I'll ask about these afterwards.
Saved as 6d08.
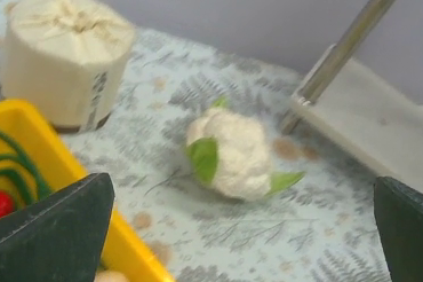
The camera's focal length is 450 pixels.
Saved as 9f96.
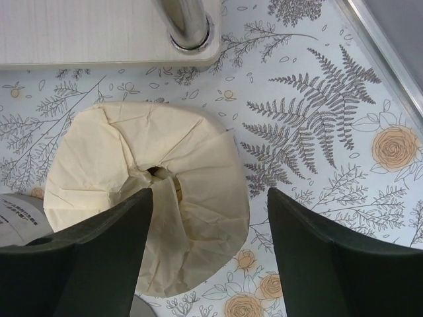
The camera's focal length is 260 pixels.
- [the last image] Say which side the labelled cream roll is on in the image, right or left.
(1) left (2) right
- 1
